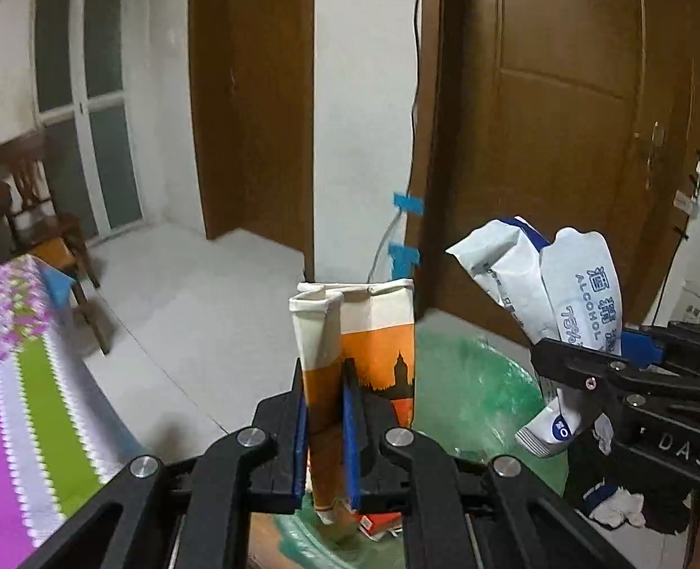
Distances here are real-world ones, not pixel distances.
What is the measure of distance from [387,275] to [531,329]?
1215mm

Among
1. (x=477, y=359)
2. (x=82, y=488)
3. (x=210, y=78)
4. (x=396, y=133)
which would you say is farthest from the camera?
(x=210, y=78)

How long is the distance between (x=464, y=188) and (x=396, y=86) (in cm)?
46.2

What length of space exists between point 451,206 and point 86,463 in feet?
4.456

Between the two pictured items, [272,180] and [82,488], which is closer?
[82,488]

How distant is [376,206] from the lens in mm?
1267

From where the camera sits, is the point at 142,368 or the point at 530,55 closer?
the point at 530,55

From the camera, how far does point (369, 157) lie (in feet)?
3.913

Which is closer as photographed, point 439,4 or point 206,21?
point 439,4

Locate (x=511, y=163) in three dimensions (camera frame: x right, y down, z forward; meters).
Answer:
(0.586, -0.433, 1.100)

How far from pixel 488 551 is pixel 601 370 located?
0.306ft

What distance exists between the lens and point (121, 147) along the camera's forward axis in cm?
184.5

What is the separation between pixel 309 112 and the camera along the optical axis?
1.240 meters

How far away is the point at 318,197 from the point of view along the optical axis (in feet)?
4.621

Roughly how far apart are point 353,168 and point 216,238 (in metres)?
1.205

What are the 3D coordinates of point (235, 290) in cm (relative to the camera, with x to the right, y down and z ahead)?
(-55.9, 2.7, 163.1)

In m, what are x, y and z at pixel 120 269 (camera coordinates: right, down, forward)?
(-1.349, -0.092, 1.725)

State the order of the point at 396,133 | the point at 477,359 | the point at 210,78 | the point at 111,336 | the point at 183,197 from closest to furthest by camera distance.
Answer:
the point at 477,359 < the point at 396,133 < the point at 111,336 < the point at 210,78 < the point at 183,197

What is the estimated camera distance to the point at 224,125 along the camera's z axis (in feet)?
5.862

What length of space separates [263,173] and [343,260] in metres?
0.780

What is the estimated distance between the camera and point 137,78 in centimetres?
168.8

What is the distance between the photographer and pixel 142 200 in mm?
2110

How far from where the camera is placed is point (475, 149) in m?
1.155
